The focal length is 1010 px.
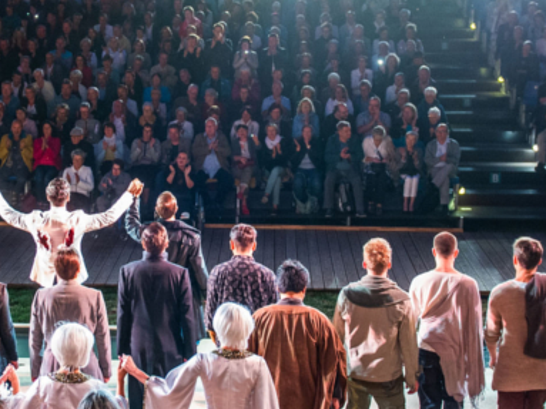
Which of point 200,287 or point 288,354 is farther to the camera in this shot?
point 200,287

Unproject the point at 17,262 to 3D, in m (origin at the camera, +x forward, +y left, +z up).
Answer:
(9.84, 2.52, -0.58)

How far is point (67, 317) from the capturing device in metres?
5.04

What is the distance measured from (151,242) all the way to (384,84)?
7.98 m

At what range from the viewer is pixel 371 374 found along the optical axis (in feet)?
16.9

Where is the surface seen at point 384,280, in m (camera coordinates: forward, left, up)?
(5.15, -0.55, -0.38)

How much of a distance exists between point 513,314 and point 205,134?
6742 millimetres

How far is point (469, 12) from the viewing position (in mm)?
15911

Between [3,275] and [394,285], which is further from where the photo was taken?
[3,275]

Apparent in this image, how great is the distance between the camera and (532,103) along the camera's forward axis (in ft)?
42.8

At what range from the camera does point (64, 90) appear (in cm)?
1257

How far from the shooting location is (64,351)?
13.0 feet

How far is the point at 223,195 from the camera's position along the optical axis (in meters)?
11.5

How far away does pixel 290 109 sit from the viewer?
1232 centimetres

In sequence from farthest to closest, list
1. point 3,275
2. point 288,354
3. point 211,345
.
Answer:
point 3,275, point 211,345, point 288,354

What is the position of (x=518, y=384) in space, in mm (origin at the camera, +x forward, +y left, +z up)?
(5240, -1226, -908)

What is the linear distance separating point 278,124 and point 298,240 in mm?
1563

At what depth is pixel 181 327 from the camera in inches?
219

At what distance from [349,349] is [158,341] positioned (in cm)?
104

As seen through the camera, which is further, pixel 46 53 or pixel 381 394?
pixel 46 53

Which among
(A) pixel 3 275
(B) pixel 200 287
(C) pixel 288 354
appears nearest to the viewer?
(C) pixel 288 354

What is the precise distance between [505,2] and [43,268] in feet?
32.2

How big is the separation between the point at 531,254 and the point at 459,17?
11296mm
